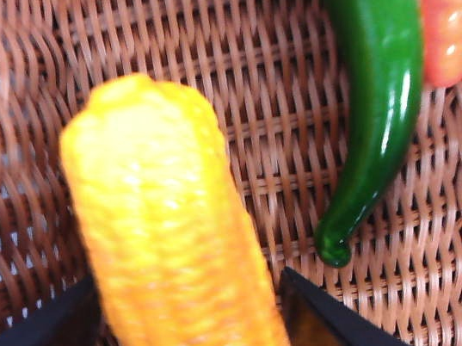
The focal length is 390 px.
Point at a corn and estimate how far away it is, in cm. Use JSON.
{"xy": [169, 263], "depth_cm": 9.4}
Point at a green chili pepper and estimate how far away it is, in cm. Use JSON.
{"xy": [372, 117], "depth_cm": 12.0}
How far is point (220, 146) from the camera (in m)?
0.107
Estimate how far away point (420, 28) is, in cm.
11.2
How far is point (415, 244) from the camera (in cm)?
14.0
